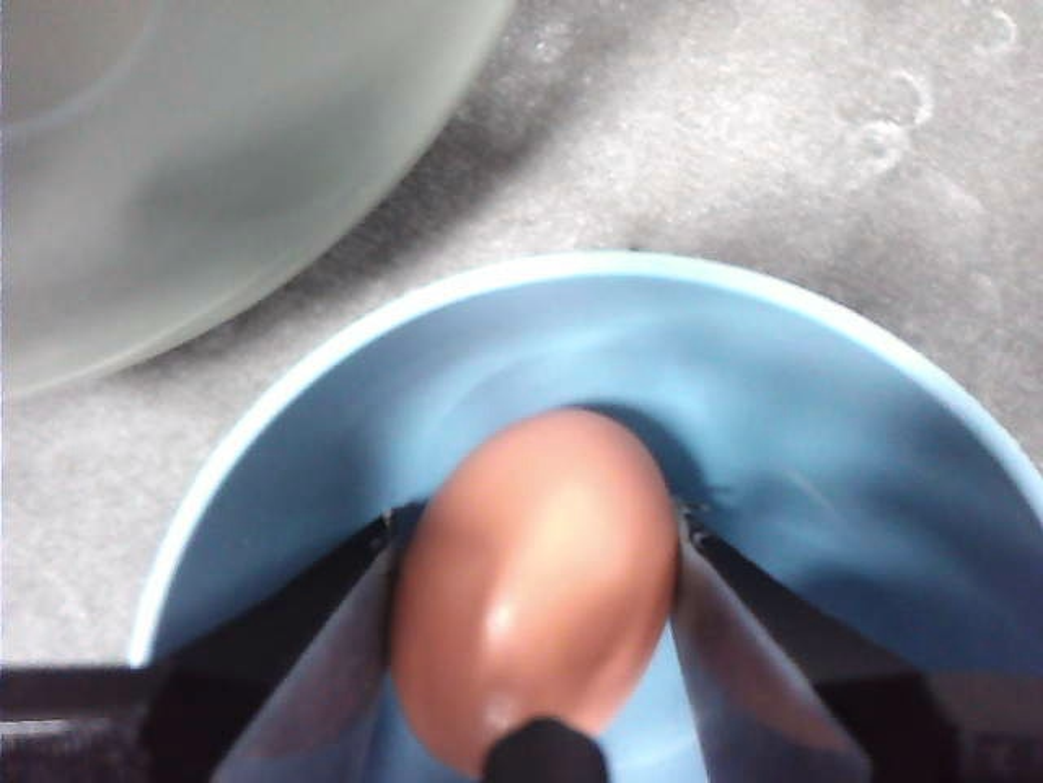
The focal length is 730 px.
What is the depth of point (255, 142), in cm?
11.3
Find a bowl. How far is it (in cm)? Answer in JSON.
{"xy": [841, 460], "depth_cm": 11.3}
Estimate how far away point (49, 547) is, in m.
0.15
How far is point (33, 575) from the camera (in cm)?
15.3
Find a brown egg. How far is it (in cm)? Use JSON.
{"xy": [533, 594], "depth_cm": 10.1}
